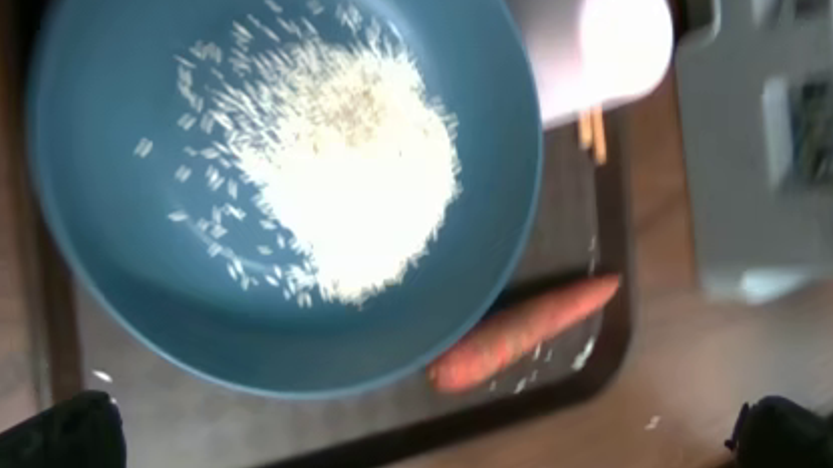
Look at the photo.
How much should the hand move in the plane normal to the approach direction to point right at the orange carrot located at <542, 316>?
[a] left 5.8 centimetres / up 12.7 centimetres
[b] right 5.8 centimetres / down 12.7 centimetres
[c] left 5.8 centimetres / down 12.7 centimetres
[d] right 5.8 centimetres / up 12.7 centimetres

b

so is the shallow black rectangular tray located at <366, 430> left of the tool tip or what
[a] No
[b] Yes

b

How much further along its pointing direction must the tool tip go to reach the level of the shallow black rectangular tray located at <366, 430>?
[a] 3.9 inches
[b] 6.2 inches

b

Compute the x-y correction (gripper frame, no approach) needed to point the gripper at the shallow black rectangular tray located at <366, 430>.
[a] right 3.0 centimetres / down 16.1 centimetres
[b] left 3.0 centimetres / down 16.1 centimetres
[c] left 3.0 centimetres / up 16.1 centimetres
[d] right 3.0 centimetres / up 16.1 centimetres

b

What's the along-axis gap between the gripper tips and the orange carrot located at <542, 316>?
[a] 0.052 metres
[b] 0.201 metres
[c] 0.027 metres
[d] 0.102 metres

b

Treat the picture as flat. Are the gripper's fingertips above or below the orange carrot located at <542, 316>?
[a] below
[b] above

a

